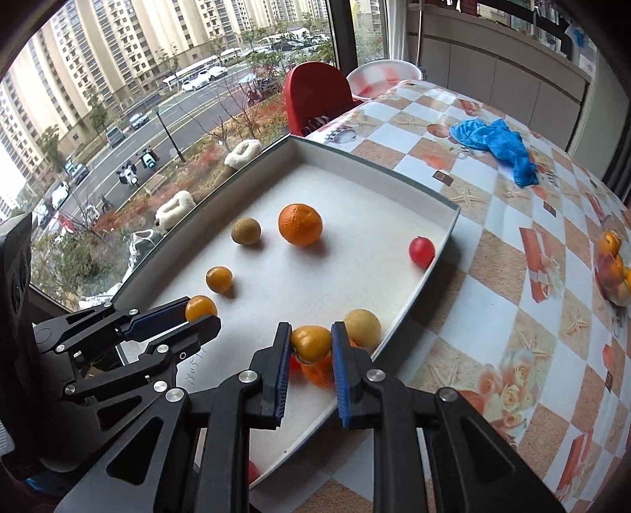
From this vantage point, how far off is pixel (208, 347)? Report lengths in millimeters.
178 millimeters
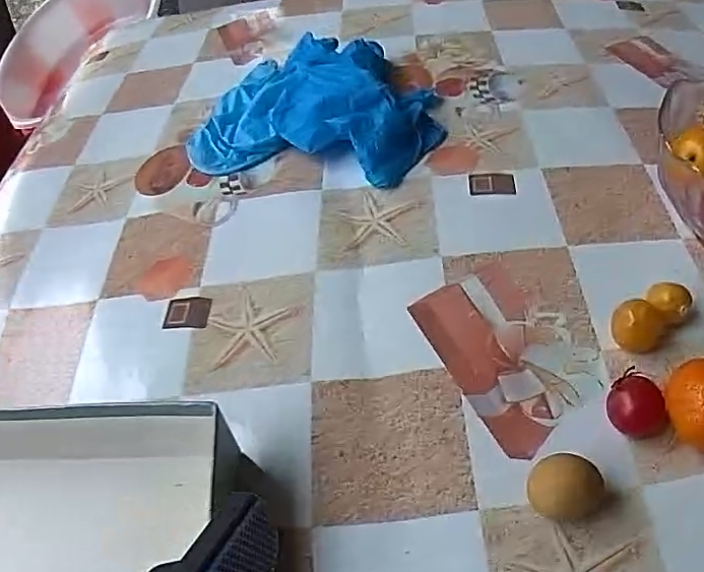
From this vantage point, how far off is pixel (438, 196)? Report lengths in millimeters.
334 millimeters
